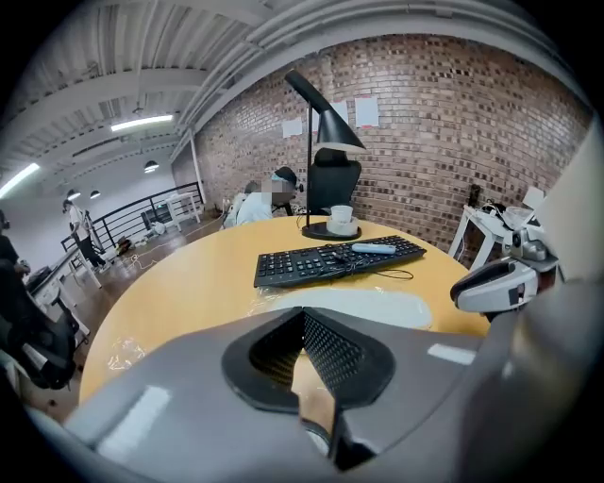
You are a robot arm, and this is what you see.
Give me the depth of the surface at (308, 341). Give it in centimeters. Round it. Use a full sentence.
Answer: The z-distance from the camera to the surface at (308, 341) is 9 centimeters.
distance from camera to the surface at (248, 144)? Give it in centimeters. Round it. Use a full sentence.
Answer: From the viewpoint of this photo, the surface at (248, 144) is 203 centimeters away.
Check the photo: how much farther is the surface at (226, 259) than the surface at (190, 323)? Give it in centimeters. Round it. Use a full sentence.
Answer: The difference in camera distance, the surface at (226, 259) minus the surface at (190, 323), is 19 centimeters.
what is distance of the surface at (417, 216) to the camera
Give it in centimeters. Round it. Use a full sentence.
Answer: Seen from the camera, the surface at (417, 216) lies at a depth of 116 centimeters.
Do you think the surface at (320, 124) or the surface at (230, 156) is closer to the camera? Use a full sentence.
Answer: Between the surface at (230, 156) and the surface at (320, 124), the nearer to the camera turns out to be the surface at (320, 124).
